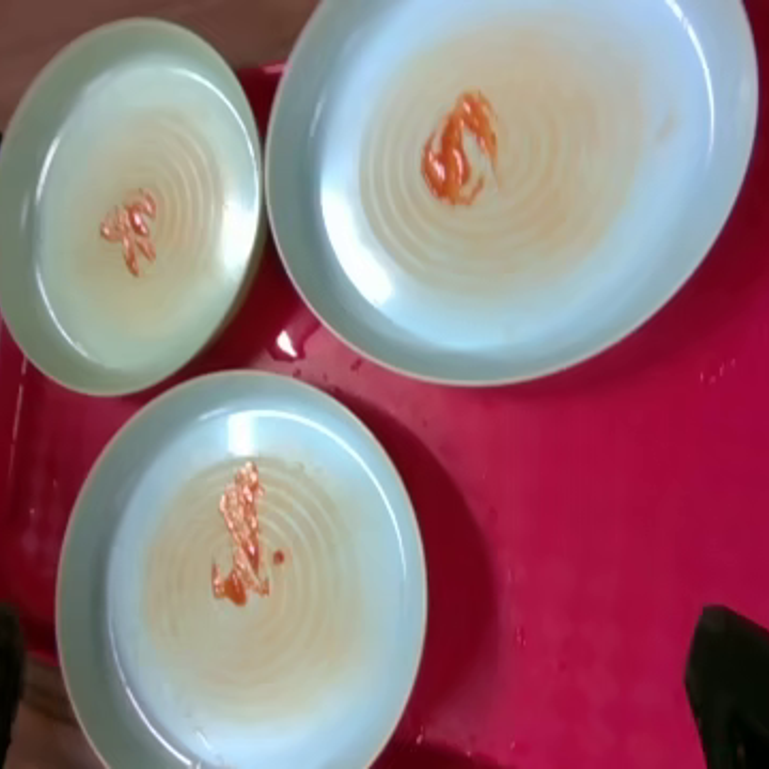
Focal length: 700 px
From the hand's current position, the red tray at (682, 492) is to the right.
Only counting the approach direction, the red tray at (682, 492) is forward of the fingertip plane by 13.1 cm.
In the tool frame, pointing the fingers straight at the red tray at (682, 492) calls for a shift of 11.3 cm to the right and 6.3 cm down.
